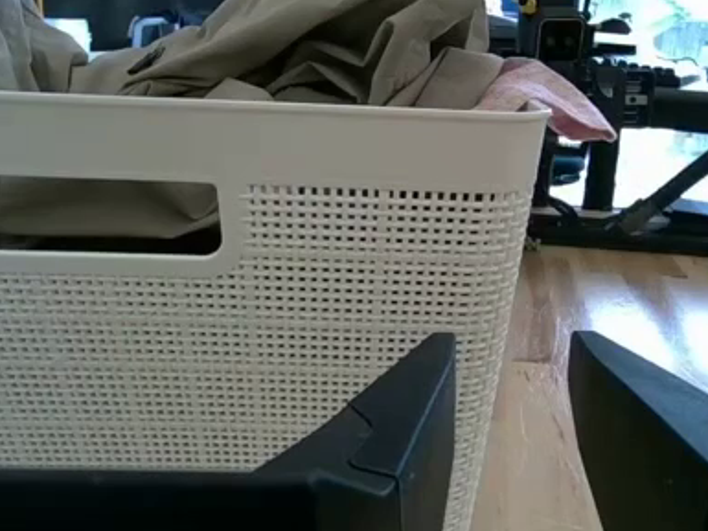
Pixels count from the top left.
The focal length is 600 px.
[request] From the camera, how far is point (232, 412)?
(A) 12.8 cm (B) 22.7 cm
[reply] (B)
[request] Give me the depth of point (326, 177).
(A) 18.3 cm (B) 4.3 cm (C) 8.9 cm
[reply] (A)
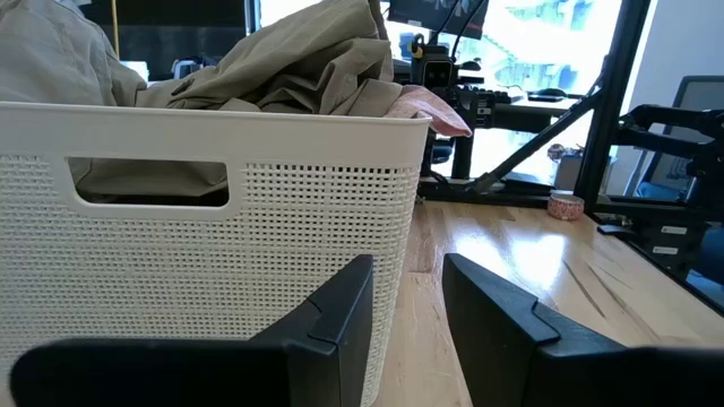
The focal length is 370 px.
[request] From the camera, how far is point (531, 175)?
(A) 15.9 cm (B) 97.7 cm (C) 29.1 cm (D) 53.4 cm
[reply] (B)
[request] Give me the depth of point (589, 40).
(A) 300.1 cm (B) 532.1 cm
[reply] (A)
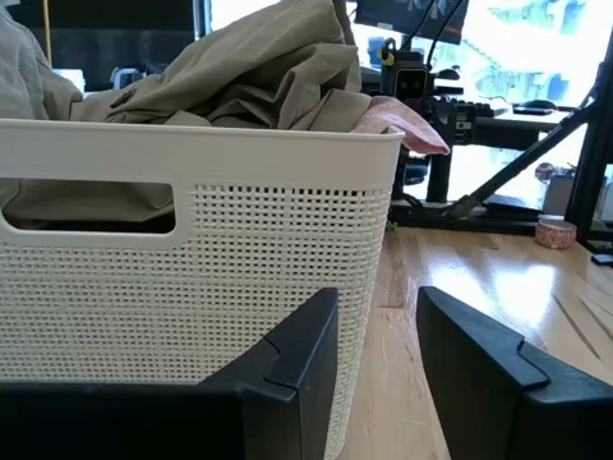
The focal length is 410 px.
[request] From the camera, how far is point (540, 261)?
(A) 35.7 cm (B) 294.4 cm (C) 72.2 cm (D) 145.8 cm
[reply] (C)
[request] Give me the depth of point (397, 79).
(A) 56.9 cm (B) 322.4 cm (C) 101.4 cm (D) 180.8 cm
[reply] (A)
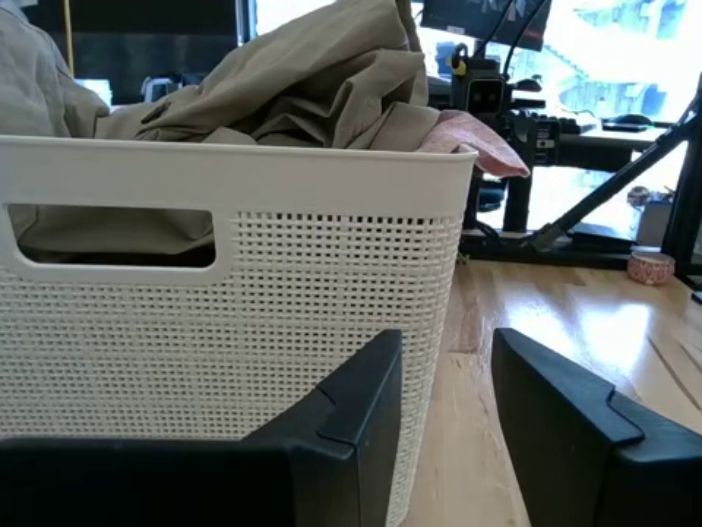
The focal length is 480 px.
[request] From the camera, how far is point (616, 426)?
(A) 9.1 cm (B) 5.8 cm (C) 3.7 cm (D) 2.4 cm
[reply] (B)
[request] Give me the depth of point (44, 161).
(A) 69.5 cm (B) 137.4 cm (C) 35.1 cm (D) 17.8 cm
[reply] (D)
